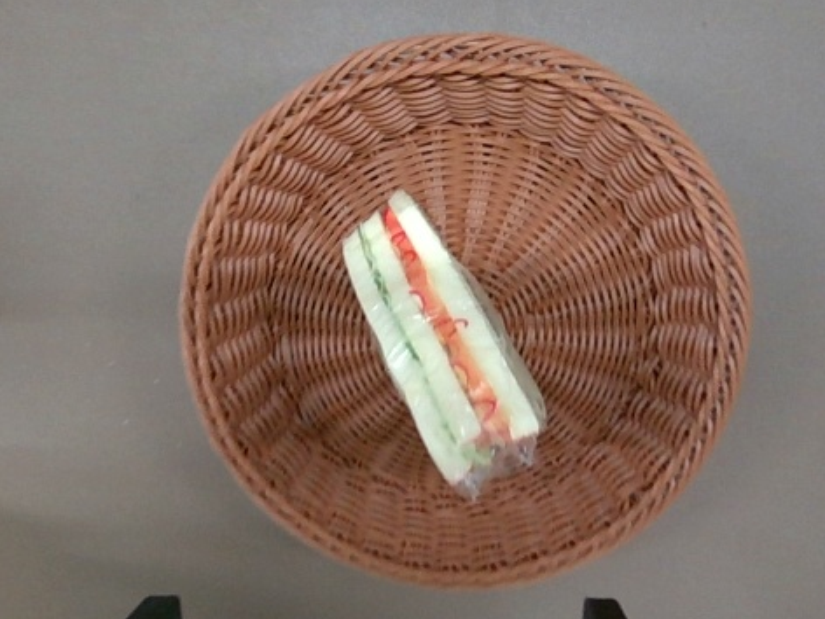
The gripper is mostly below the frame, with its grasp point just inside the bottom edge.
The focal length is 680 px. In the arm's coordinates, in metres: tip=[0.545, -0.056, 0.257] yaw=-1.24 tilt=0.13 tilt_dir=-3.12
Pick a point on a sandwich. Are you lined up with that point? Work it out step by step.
Sandwich: pixel (439, 343)
Going straight down, the gripper lands at: (421, 413)
Gap right in the image: about 0.007 m
Gap up in the image: about 0.027 m
Image right, in the arm's axes = (cos(yaw), sin(yaw)) = (cos(-1.24), sin(-1.24)) = (0.325, -0.946)
Image up, in the arm's axes = (-sin(yaw), cos(yaw)) = (0.946, 0.325)
Move = gap right * image right + gap up * image up = 0.007 * (0.325, -0.946) + 0.027 * (0.946, 0.325) = (0.028, 0.002) m
New position = tip + move = (0.545, -0.056) + (0.028, 0.002) = (0.573, -0.054) m
Distance to move = sqrt(0.028^2 + 0.002^2) = 0.028 m
Lined up (within 0.02 m)? 0.028 >= 0.02, so no
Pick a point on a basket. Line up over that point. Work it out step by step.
Basket: pixel (644, 277)
Going straight down, the gripper lands at: (421, 413)
Gap right in the image: about 0.119 m
Gap up in the image: about 0.047 m
Image right, in the arm's axes = (cos(yaw), sin(yaw)) = (cos(-1.24), sin(-1.24)) = (0.325, -0.946)
Image up, in the arm's axes = (-sin(yaw), cos(yaw)) = (0.946, 0.325)
Move = gap right * image right + gap up * image up = 0.119 * (0.325, -0.946) + 0.047 * (0.946, 0.325) = (0.083, -0.097) m
New position = tip + move = (0.545, -0.056) + (0.083, -0.097) = (0.628, -0.153) m
Distance to move = sqrt(0.083^2 + (-0.097)^2) = 0.128 m
Lined up to begin with (within 0.02 m)? 0.128 >= 0.02, so no
